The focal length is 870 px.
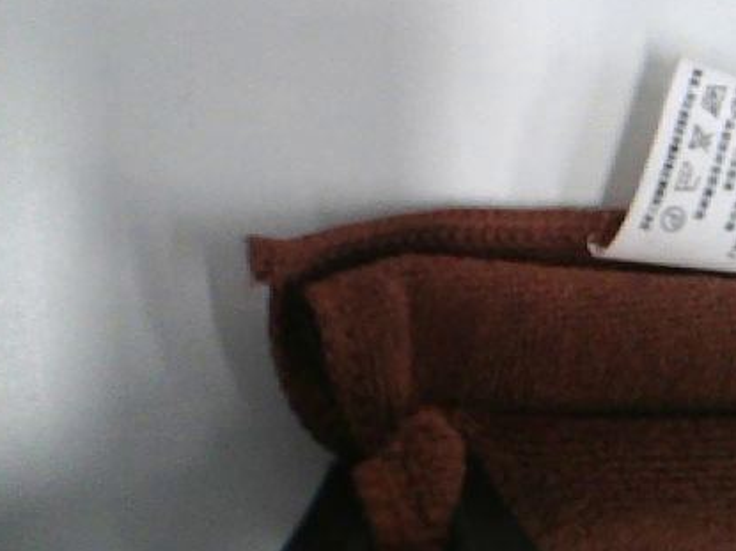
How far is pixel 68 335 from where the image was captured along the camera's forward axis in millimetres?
118

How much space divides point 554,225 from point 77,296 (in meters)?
0.07

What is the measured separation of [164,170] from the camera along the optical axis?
0.12 metres

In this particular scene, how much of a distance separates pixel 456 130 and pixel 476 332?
0.098 ft

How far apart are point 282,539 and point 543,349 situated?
0.05m

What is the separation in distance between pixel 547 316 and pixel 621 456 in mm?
27

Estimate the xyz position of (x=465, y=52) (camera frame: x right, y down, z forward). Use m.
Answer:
(0.014, -0.033, 0.129)

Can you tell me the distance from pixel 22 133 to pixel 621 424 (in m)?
0.10

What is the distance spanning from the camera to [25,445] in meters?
0.12

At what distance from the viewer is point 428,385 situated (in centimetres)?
12.7

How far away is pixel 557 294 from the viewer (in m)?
0.13

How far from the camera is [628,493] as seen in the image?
0.13 meters

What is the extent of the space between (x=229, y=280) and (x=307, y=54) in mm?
33

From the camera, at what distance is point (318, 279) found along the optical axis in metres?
0.12

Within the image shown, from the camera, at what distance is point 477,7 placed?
0.422 feet

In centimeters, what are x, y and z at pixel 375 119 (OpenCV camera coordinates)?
(0.1, -2.2, 12.6)

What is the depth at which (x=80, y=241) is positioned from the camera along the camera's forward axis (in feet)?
0.39

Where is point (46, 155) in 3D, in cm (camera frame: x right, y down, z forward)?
(-4.2, -1.6, 11.6)
